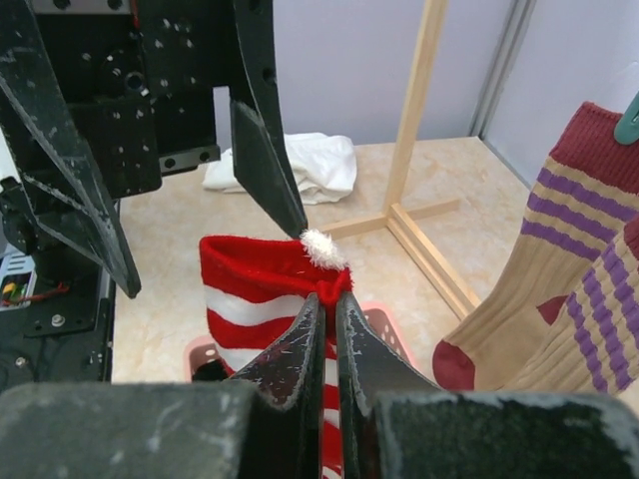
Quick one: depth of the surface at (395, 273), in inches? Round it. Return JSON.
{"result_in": 24}
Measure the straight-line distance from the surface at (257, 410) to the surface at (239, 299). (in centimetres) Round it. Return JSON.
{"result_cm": 12}
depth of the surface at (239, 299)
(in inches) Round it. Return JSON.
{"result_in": 6}
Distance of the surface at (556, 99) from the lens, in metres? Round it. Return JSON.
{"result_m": 0.74}
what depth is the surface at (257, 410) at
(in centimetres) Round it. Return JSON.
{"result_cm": 4}
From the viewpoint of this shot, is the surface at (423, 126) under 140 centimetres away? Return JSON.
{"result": true}
